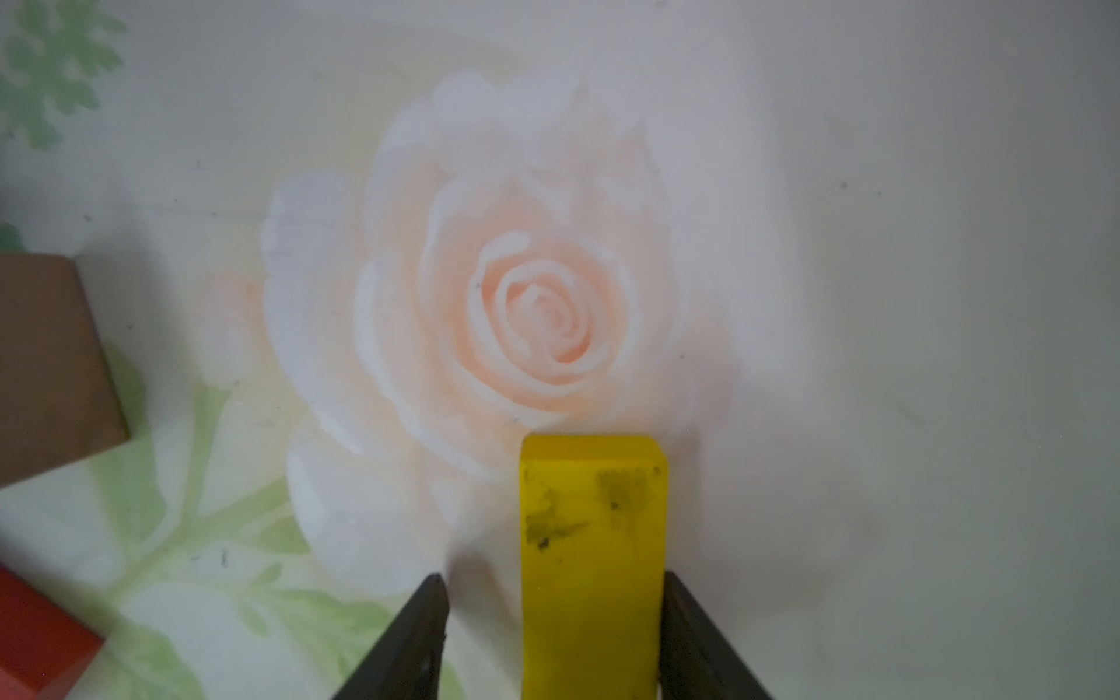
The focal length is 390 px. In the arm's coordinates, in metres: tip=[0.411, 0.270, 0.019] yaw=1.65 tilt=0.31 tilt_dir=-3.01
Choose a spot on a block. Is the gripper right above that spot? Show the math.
Block: at (593, 546)
Where the gripper would land: (552, 589)
Gap right in the picture ≈ 0.009 m
Gap up in the picture ≈ 0.017 m
Picture right, in the arm's axes = (cos(yaw), sin(yaw)) = (cos(1.65), sin(1.65)) = (-0.079, 0.997)
Picture up, in the arm's axes = (-sin(yaw), cos(yaw)) = (-0.997, -0.079)
Move = gap right × picture right + gap up × picture up = 0.009 × (-0.079, 0.997) + 0.017 × (-0.997, -0.079) = (-0.018, 0.008) m
New position = tip + move = (0.411, 0.270) + (-0.018, 0.008) = (0.393, 0.278) m
Length of the move = √((-0.018)² + 0.008²) = 0.01970 m
Lined up (within 0.02 m)? 0.01970 < 0.02, so yes
